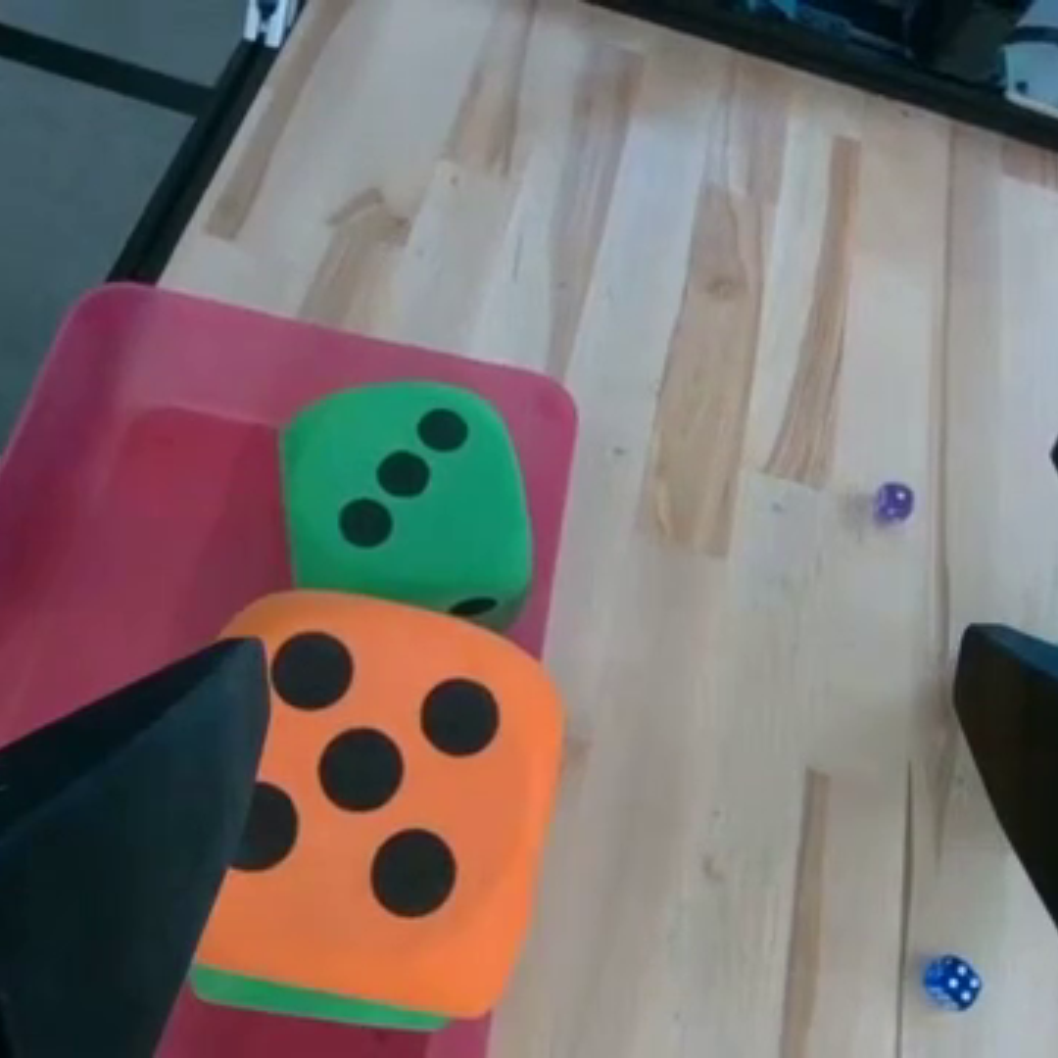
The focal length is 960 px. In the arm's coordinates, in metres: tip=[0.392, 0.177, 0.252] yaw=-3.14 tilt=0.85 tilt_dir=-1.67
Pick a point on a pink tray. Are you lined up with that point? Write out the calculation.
Pink tray: at (127, 545)
Going straight down, the gripper lands at: (537, 840)
Offset right in the picture ≈ -0.144 m
Offset up in the picture ≈ 0.129 m
Picture right, in the arm's axes = (cos(yaw), sin(yaw)) = (cos(-3.14), sin(-3.14)) = (-1.000, -0.002)
Picture up, in the arm's axes = (-sin(yaw), cos(yaw)) = (0.002, -1.000)
Move = offset right × picture right + offset up × picture up = -0.144 × (-1.000, -0.002) + 0.129 × (0.002, -1.000) = (0.144, -0.129) m
Target = tip + move = (0.392, 0.177) + (0.144, -0.129) = (0.536, 0.048) m
Distance to move = √(0.144² + (-0.129)²) = 0.193 m
Lined up (within 0.02 m)? 0.193 ≥ 0.02, so no
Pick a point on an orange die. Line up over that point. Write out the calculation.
Orange die: at (368, 912)
Going straight down, the gripper lands at: (537, 840)
Offset right in the picture ≈ -0.033 m
Offset up in the picture ≈ -0.015 m
Picture right, in the arm's axes = (cos(yaw), sin(yaw)) = (cos(-3.14), sin(-3.14)) = (-1.000, -0.002)
Picture up, in the arm's axes = (-sin(yaw), cos(yaw)) = (0.002, -1.000)
Move = offset right × picture right + offset up × picture up = -0.033 × (-1.000, -0.002) + (-0.015) × (0.002, -1.000) = (0.033, 0.015) m
Target = tip + move = (0.392, 0.177) + (0.033, 0.015) = (0.425, 0.192) m
Distance to move = √(0.033² + 0.015²) = 0.036 m
Lined up before the move (within 0.02 m)? 0.036 ≥ 0.02, so no
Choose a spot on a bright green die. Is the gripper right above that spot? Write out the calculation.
Bright green die: at (404, 474)
Going straight down, the gripper lands at: (537, 840)
Offset right in the picture ≈ -0.037 m
Offset up in the picture ≈ 0.125 m
Picture right, in the arm's axes = (cos(yaw), sin(yaw)) = (cos(-3.14), sin(-3.14)) = (-1.000, -0.002)
Picture up, in the arm's axes = (-sin(yaw), cos(yaw)) = (0.002, -1.000)
Move = offset right × picture right + offset up × picture up = -0.037 × (-1.000, -0.002) + 0.125 × (0.002, -1.000) = (0.037, -0.125) m
Target = tip + move = (0.392, 0.177) + (0.037, -0.125) = (0.429, 0.052) m
Distance to move = √(0.037² + (-0.125)²) = 0.130 m
Lined up (within 0.02 m)? 0.130 ≥ 0.02, so no
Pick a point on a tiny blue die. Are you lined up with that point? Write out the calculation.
Tiny blue die: at (950, 983)
Going straight down, the gripper lands at: (537, 840)
Offset right in the picture ≈ 0.171 m
Offset up in the picture ≈ -0.020 m
Picture right, in the arm's axes = (cos(yaw), sin(yaw)) = (cos(-3.14), sin(-3.14)) = (-1.000, -0.002)
Picture up, in the arm's axes = (-sin(yaw), cos(yaw)) = (0.002, -1.000)
Move = offset right × picture right + offset up × picture up = 0.171 × (-1.000, -0.002) + (-0.020) × (0.002, -1.000) = (-0.171, 0.020) m
Target = tip + move = (0.392, 0.177) + (-0.171, 0.020) = (0.221, 0.197) m
Distance to move = √((-0.171)² + 0.020²) = 0.172 m
Lined up (within 0.02 m)? 0.172 ≥ 0.02, so no
